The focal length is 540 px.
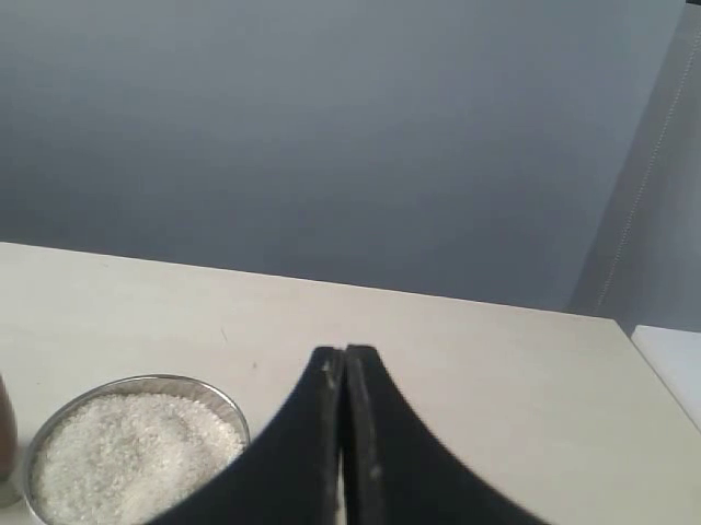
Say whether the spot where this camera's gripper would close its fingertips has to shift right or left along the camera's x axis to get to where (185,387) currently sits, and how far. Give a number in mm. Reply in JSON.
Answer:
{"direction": "left", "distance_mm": 124}

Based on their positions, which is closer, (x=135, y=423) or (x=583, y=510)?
(x=135, y=423)

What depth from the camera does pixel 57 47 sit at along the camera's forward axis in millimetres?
801

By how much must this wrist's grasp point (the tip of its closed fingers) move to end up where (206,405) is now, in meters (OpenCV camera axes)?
(-0.107, 0.094, 0.291)

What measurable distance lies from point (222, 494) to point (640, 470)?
529 mm

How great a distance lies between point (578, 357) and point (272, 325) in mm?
354

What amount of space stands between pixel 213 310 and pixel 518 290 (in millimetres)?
629

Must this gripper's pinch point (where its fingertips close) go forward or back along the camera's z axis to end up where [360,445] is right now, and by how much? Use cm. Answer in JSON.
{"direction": "back", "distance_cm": 4.0}

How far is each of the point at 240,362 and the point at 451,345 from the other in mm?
237

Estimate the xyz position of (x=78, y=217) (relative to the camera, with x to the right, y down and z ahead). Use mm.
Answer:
(-461, -38, 926)

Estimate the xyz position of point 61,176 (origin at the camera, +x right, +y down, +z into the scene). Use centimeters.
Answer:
(-47.0, -10.3, 89.2)

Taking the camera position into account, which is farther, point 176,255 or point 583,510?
point 176,255

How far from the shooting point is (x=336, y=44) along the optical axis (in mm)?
813

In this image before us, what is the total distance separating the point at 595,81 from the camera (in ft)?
2.775

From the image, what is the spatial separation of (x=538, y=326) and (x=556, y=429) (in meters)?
0.181

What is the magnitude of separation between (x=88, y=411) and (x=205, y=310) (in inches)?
9.36

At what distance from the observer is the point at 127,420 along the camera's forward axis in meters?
0.384

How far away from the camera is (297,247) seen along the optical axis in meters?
0.964

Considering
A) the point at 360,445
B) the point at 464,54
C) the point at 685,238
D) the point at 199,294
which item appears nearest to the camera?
the point at 360,445

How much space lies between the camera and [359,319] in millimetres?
635

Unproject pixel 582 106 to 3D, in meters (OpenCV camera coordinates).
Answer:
(0.370, -0.211, 0.864)

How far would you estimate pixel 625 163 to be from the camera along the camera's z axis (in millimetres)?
910

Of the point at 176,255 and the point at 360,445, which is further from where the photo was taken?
the point at 176,255

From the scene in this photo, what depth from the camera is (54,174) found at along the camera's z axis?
2.922 ft

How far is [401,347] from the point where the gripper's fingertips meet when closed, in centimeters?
49.1

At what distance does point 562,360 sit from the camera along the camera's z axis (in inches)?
24.35

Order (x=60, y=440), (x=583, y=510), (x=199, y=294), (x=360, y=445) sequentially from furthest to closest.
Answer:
(x=199, y=294) > (x=583, y=510) > (x=60, y=440) > (x=360, y=445)
